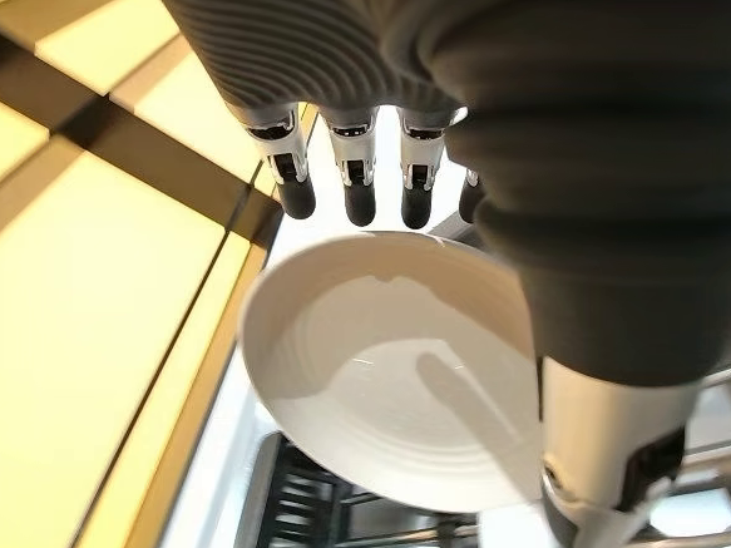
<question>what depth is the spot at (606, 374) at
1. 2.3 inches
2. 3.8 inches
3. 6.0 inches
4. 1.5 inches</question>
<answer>1</answer>
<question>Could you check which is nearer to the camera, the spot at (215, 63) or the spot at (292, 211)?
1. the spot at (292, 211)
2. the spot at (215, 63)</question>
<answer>2</answer>
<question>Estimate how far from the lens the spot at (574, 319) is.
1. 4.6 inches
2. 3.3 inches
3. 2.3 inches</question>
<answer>3</answer>
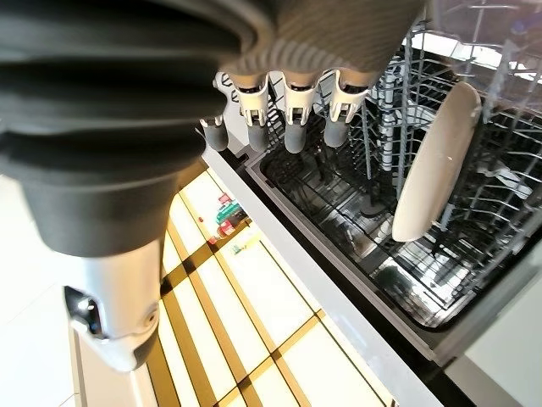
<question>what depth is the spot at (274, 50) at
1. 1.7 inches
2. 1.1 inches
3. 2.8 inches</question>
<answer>3</answer>
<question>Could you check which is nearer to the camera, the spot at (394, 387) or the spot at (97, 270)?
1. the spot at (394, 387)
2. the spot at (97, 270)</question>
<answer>2</answer>
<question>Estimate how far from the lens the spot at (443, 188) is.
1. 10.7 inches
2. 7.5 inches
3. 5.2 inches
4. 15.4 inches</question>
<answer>1</answer>
